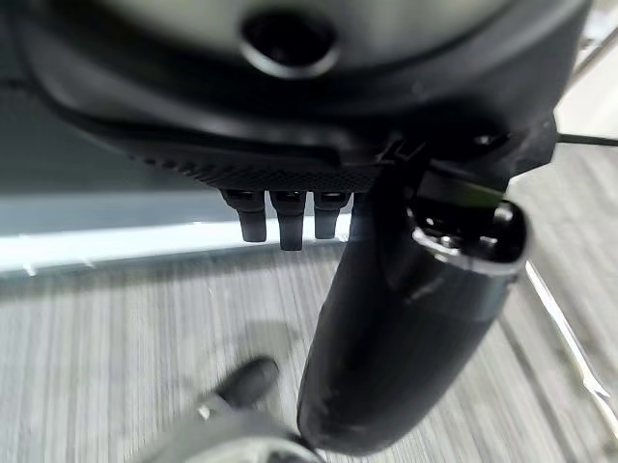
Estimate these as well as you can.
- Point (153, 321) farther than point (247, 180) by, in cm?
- Seen from the camera, point (153, 321) lies further off than point (247, 180) by about 45.3 cm.
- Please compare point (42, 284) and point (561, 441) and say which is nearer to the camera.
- Between point (42, 284) and point (561, 441), the one more in the foreground is point (42, 284).
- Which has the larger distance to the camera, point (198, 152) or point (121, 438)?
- When point (198, 152) and point (121, 438) are compared by camera distance, the farther is point (121, 438).
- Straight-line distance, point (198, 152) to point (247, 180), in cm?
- The vector from point (198, 152) to point (247, 180) has a length of 1.5 cm.
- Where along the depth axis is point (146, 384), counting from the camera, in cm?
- From the viewpoint of this photo, point (146, 384) is 48.9 cm away.
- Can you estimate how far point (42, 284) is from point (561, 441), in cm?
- From point (561, 441) to point (42, 284) it is 107.9 cm.
